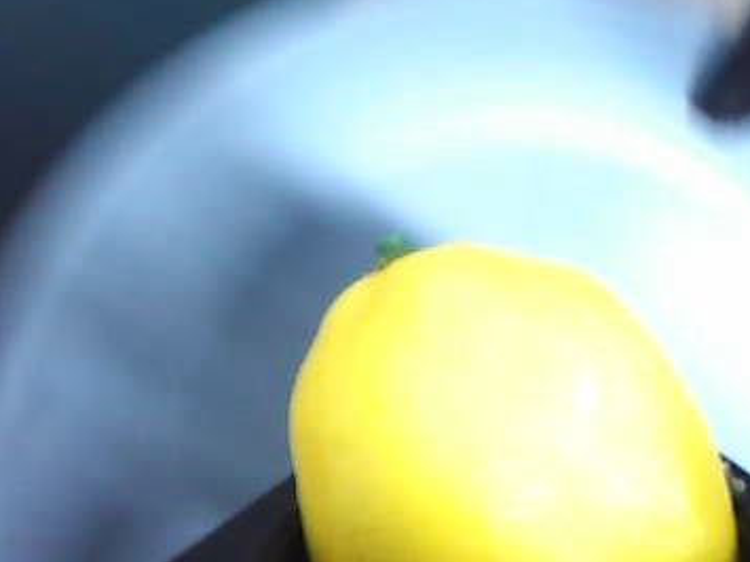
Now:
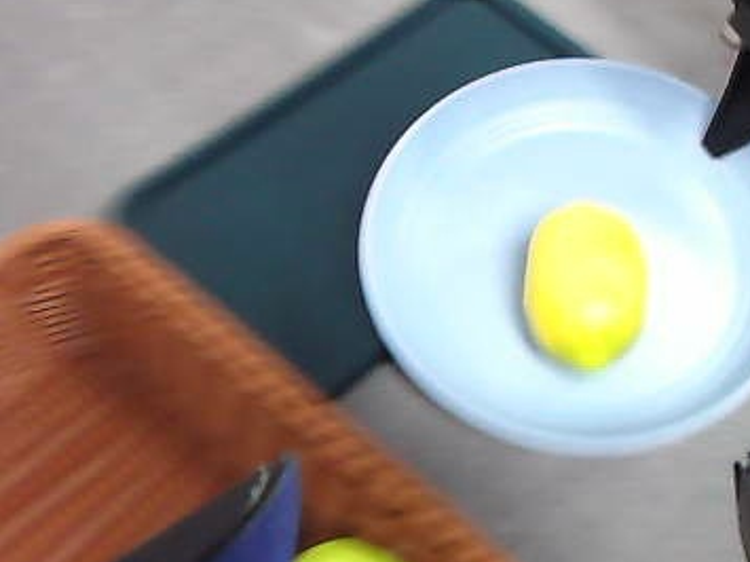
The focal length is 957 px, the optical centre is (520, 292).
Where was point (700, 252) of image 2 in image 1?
[493, 96]
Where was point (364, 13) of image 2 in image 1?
out of view
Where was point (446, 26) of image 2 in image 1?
out of view
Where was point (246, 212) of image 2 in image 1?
out of view
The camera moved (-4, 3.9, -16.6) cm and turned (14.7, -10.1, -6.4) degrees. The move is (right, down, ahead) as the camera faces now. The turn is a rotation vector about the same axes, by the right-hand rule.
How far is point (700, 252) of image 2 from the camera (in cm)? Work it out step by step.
Same point in image 1: (493, 96)
Lens distortion: small
Without the rotation = (493, 96) rotated by (-14.7, 10.1, 6.4) degrees = (670, 351)
Shift in y = 351 - 252 = 99 px
Pixels from centre = 351 - 292 = 59 px
Depth = (focal length * move down - pixels from centre * move ahead) / shift = (957 * 3.9 - 59 * (-16.6)) / 99 = (3732.3 - (-979.4)) / 99 = 4711.7 / 99 = 47.6 cm
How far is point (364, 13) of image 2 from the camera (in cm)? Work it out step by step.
Same point in image 1: out of view, so can't triangulate
Depth ≈ 58.1 cm
